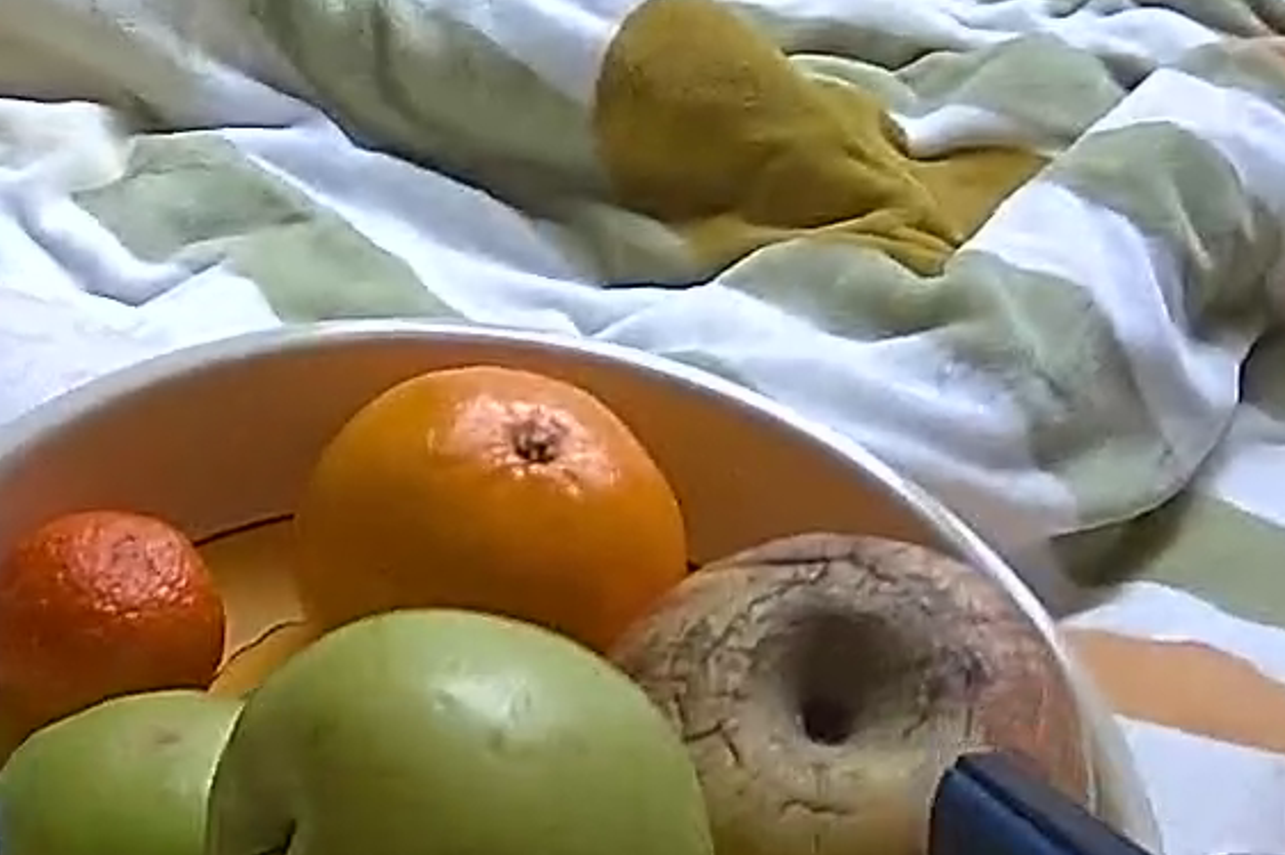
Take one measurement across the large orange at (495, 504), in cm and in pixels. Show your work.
Physical size: about 5.6 cm
Endpoints: (303, 489), (684, 519)
Apparent size = sqrt((684 - 303)^2 + (519 - 489)^2) = 382 px
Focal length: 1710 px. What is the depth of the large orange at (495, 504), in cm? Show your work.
Distance = focal length * physical size / apparent size = 1710 * 5.6 / 382 = 25.1 cm
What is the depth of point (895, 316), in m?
0.542
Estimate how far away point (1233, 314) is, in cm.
62.9
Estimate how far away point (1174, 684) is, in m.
0.474
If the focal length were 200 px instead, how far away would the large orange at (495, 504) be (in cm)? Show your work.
Distance = focal length * physical size / apparent size = 200 * 5.6 / 382 = 2.9 cm
